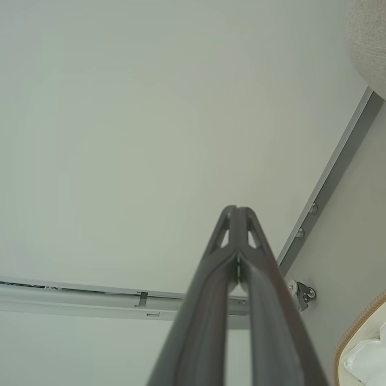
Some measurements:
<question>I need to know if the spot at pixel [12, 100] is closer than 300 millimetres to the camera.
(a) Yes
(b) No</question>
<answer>b</answer>
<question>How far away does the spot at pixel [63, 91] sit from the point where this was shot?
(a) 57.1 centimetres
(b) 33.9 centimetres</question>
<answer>a</answer>
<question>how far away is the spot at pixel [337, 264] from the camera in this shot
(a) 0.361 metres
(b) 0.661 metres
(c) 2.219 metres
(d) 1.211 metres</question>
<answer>b</answer>
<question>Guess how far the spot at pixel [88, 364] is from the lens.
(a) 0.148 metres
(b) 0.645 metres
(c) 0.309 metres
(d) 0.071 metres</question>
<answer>b</answer>
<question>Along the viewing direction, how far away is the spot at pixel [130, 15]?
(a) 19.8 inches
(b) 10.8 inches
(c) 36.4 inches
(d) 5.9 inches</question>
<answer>a</answer>
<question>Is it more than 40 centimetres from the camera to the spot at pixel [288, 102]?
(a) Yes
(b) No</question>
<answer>a</answer>
